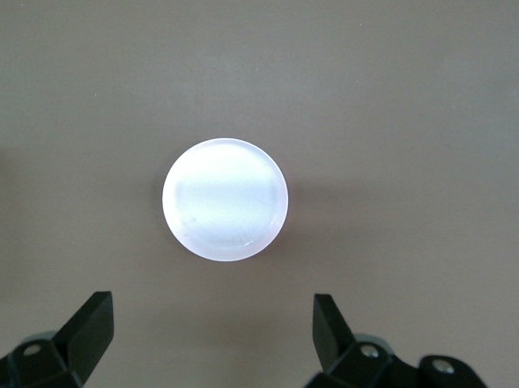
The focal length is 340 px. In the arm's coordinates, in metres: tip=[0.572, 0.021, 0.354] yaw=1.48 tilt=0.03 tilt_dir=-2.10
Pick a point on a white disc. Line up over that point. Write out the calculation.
White disc: pixel (226, 198)
Where the gripper would land: (235, 193)
Gap right in the picture ~ -0.014 m
Gap up in the picture ~ -0.008 m
Picture right, in the arm's axes = (cos(yaw), sin(yaw)) = (cos(1.48), sin(1.48)) = (0.091, 0.996)
Picture up, in the arm's axes = (-sin(yaw), cos(yaw)) = (-0.996, 0.091)
Move = gap right * picture right + gap up * picture up = -0.014 * (0.091, 0.996) + (-0.008) * (-0.996, 0.091) = (0.007, -0.015) m
New position = tip + move = (0.572, 0.021) + (0.007, -0.015) = (0.579, 0.006) m
Length of the move = sqrt(0.007**2 + (-0.015)**2) = 0.017 m
Already lined up (within 0.02 m)? 0.017 < 0.02, so yes
